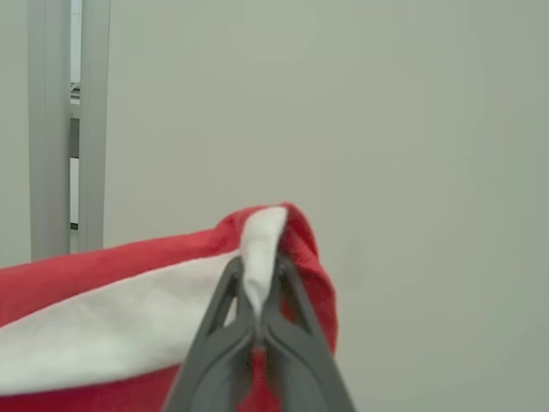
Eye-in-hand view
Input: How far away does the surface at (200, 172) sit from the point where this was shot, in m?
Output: 0.449 m
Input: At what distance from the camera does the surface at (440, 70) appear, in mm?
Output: 426 mm
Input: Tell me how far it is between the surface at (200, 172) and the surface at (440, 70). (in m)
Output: 0.245 m
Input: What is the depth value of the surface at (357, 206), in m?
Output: 0.447 m
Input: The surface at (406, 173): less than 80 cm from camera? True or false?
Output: true
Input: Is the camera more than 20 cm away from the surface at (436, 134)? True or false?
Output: true
